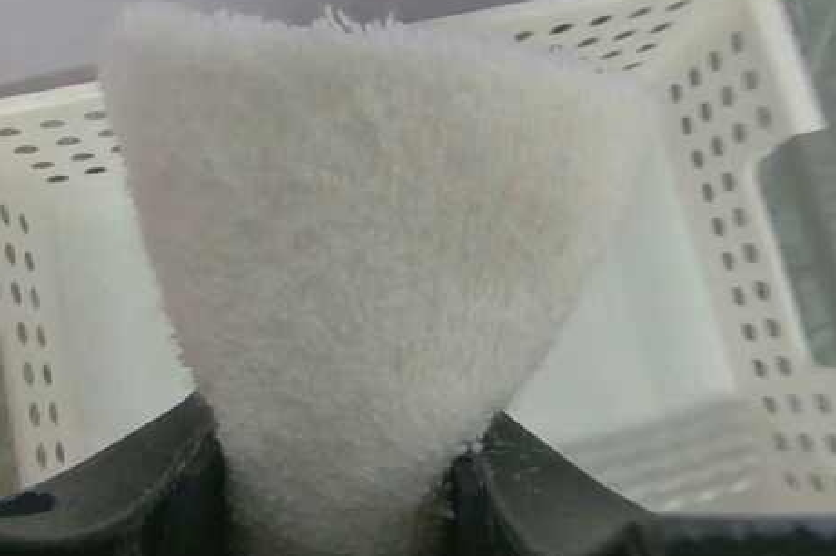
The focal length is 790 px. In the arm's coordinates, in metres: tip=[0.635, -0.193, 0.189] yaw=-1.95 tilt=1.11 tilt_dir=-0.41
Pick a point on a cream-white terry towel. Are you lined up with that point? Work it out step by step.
Cream-white terry towel: at (386, 168)
Going straight down, the gripper lands at: (354, 360)
Offset right in the picture ~ 0.002 m
Offset up in the picture ~ 0.013 m
Picture right, in the arm's axes = (cos(yaw), sin(yaw)) = (cos(-1.95), sin(-1.95)) = (-0.370, -0.929)
Picture up, in the arm's axes = (-sin(yaw), cos(yaw)) = (0.929, -0.370)
Move = offset right * picture right + offset up * picture up = 0.002 * (-0.370, -0.929) + 0.013 * (0.929, -0.370) = (0.011, -0.007) m
New position = tip + move = (0.635, -0.193) + (0.011, -0.007) = (0.646, -0.200) m
Distance to move = sqrt(0.011**2 + (-0.007)**2) = 0.013 m
Lined up (within 0.02 m)? 0.013 < 0.02, so yes
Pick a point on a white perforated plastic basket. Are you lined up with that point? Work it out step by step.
White perforated plastic basket: at (680, 395)
Going straight down, the gripper lands at: (354, 360)
Offset right in the picture ~ 0.138 m
Offset up in the picture ~ 0.007 m, ignoring height (the point only appears below the landing spot because of the viewpoint)
Picture right, in the arm's axes = (cos(yaw), sin(yaw)) = (cos(-1.95), sin(-1.95)) = (-0.370, -0.929)
Picture up, in the arm's axes = (-sin(yaw), cos(yaw)) = (0.929, -0.370)
Move = offset right * picture right + offset up * picture up = 0.138 * (-0.370, -0.929) + 0.007 * (0.929, -0.370) = (-0.045, -0.131) m
New position = tip + move = (0.635, -0.193) + (-0.045, -0.131) = (0.590, -0.324) m
Distance to move = sqrt((-0.045)**2 + (-0.131)**2) = 0.139 m
Lined up (within 0.02 m)? 0.139 >= 0.02, so no
